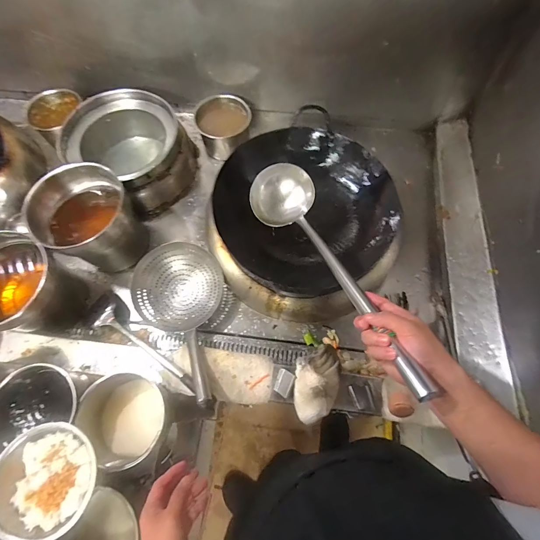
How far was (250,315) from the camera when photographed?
0.90m

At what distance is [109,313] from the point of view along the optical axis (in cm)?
85.2

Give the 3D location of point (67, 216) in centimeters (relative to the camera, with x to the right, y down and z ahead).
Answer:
(-51.9, -13.6, 83.1)

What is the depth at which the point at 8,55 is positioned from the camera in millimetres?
1061

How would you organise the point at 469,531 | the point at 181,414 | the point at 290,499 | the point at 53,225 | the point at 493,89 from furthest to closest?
1. the point at 181,414
2. the point at 493,89
3. the point at 53,225
4. the point at 290,499
5. the point at 469,531

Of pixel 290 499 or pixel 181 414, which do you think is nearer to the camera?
pixel 290 499

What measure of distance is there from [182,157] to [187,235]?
237 mm

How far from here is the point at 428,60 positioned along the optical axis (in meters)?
1.05

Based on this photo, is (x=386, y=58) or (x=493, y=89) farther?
(x=386, y=58)

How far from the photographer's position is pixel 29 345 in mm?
825

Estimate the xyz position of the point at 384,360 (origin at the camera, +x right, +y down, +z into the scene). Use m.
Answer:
(0.155, 0.123, 0.439)

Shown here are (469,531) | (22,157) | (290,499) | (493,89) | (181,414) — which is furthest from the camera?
(181,414)

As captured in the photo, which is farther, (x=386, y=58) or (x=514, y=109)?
(x=386, y=58)

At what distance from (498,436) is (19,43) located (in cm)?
154.5

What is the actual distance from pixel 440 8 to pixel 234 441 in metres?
1.70

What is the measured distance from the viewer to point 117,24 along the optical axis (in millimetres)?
946

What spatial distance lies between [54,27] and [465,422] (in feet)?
4.63

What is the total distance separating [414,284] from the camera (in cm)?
89.5

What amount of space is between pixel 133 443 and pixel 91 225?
0.56m

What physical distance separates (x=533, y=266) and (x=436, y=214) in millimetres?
341

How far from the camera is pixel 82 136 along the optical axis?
0.95 metres

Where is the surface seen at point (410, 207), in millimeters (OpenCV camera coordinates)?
(434, -194, 1005)

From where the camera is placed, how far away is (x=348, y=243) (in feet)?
2.59
